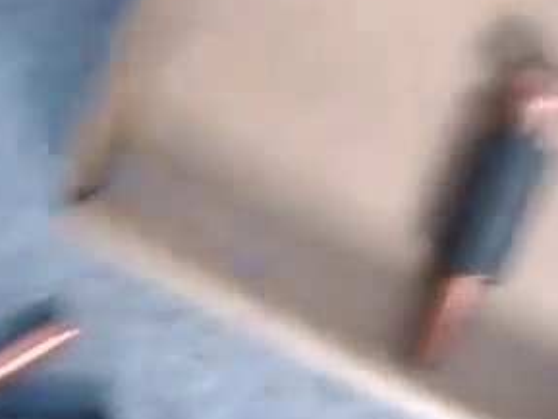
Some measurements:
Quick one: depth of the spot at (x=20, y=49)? 0.207 m.
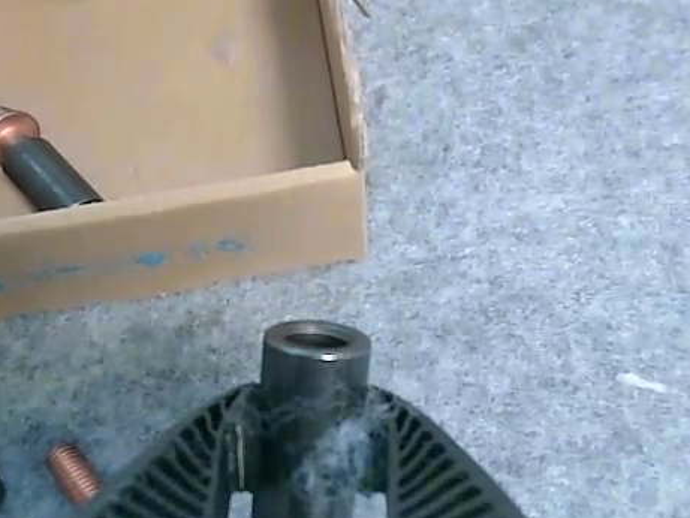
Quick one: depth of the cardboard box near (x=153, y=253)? 0.187 m.
